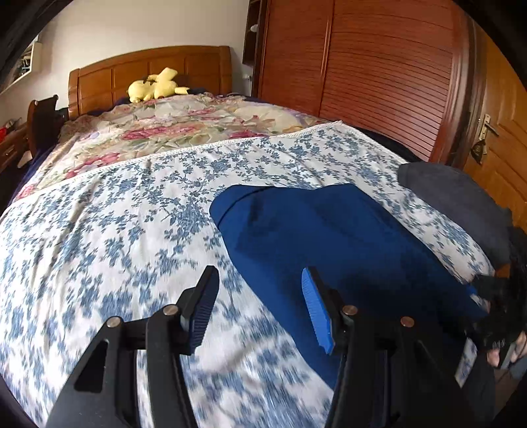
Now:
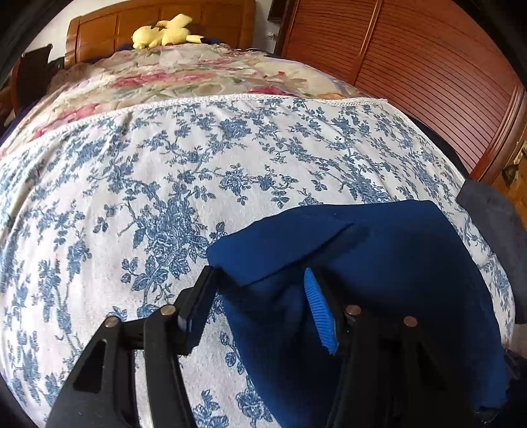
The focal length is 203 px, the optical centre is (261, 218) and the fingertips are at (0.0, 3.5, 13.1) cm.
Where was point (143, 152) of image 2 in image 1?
[166, 184]
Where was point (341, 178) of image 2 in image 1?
[287, 184]
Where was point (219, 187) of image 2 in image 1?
[213, 197]
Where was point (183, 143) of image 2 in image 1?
[190, 177]
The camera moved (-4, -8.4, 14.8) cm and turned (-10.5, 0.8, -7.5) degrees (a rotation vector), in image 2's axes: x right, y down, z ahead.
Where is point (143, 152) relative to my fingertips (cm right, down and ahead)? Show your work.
In image 1: (166, 184)
Lens distortion: too large to triangulate
Depth ≈ 21.2 cm
Right of the camera ≈ -14.7 cm
Down from the camera ≈ -8.2 cm
Offset = (right, down, depth) − fingertips = (-14.7, -8.2, 21.2) − (0.0, 3.5, 13.1) = (-14.7, -11.7, 8.1) cm
Is that point where the fingertips would close? no
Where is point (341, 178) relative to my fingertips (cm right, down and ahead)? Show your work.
In image 1: (287, 184)
Lens distortion: too large to triangulate
Depth ≈ 23.9 cm
Right of the camera ≈ 10.1 cm
Down from the camera ≈ -5.1 cm
Offset = (right, down, depth) − fingertips = (10.1, -5.1, 23.9) − (0.0, 3.5, 13.1) = (10.1, -8.6, 10.8) cm
Is that point where the fingertips would close? no
